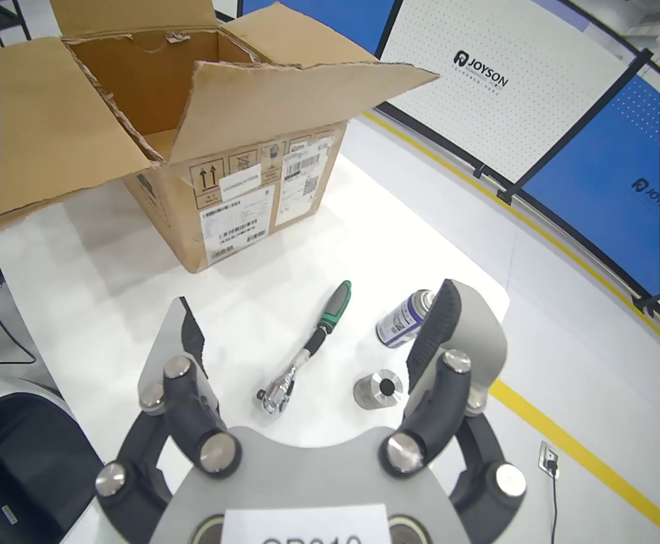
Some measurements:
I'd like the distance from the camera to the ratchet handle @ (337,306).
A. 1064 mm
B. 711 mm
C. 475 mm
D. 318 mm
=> D
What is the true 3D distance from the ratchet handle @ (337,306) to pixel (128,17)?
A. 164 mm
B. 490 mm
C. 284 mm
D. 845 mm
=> B
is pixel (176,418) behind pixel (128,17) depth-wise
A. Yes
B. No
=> B
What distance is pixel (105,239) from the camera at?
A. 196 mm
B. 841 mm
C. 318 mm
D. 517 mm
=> C
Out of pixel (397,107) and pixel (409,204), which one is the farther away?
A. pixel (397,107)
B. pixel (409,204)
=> A
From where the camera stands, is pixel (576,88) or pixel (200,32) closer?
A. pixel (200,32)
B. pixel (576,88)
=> A
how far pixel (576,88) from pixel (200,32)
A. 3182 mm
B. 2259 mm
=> B
